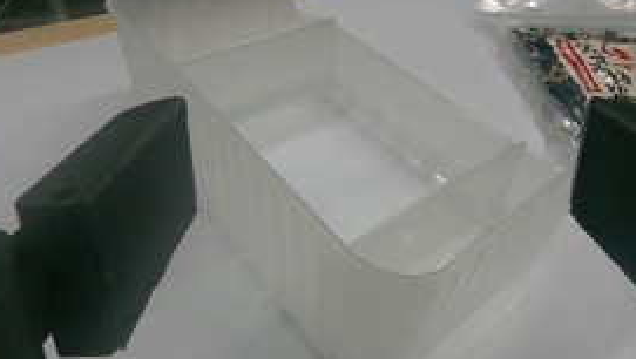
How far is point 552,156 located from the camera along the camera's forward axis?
33.5cm

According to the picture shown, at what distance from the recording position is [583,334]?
241 millimetres

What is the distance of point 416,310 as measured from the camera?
0.164 m

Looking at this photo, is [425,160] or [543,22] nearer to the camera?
[425,160]

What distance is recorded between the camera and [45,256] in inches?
2.86

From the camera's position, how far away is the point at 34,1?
6.146 ft

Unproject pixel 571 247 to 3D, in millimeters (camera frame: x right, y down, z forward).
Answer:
(142, 38, 280)

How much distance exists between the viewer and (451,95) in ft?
1.256

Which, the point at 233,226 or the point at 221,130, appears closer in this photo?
the point at 221,130

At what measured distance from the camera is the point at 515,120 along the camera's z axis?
1.194 ft

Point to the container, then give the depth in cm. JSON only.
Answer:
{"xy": [207, 24], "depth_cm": 31.5}

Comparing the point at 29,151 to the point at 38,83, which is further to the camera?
the point at 38,83

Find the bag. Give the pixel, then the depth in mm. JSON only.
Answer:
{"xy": [630, 76], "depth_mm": 381}

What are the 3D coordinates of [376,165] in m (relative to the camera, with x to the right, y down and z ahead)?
(0.037, -0.009, 0.319)

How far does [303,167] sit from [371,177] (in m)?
0.042

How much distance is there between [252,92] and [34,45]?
0.733ft

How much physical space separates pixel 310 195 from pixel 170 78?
0.108 metres

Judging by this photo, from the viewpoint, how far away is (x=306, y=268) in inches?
7.33
